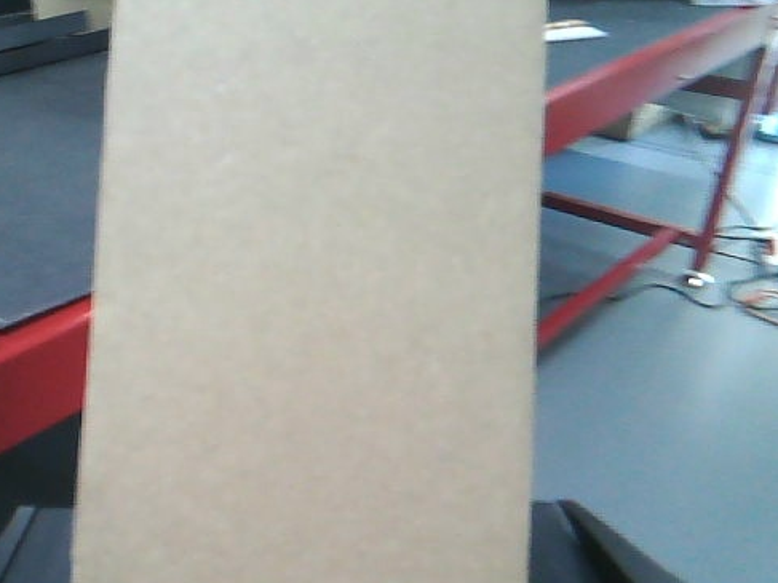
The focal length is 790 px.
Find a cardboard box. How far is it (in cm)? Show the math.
Position in the image: (318, 305)
Edges: (89, 359), (534, 375)
Size in pixels = sqrt((534 - 89)^2 + (375 - 359)^2) = 445 px
Actual size: about 4.8 cm
Distance from the camera = focal length * actual size / size in pixels = 790 * 4.8 / 445 = 8.5 cm
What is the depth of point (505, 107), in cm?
8.8
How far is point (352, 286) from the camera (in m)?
0.085
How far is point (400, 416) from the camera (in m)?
0.084
